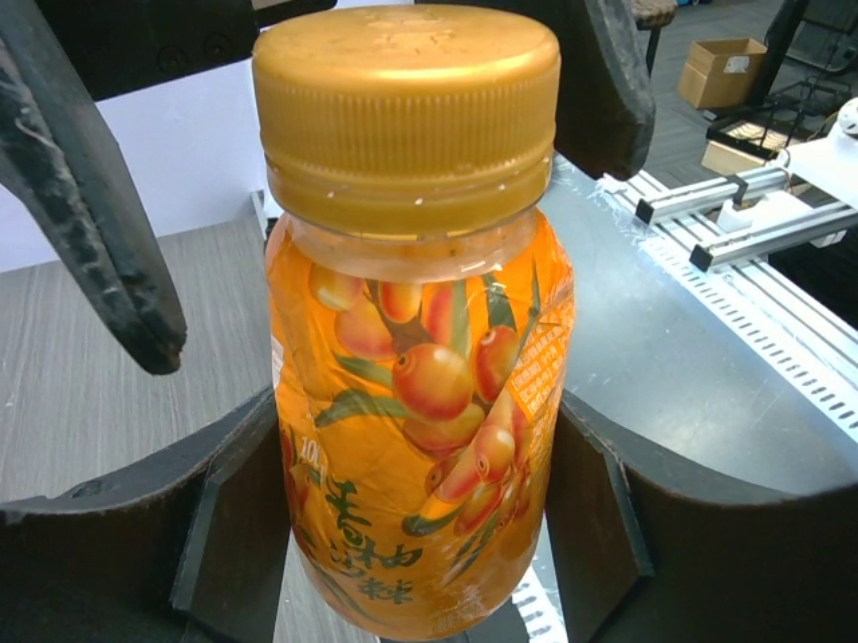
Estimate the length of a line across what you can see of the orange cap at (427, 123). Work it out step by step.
True size ≈ 3.8 cm
Edge pixels: (260, 123), (555, 123)
Apparent size = 555 - 260 = 295 px
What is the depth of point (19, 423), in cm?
51.8
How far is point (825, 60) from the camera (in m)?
3.290
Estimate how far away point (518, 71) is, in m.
0.060
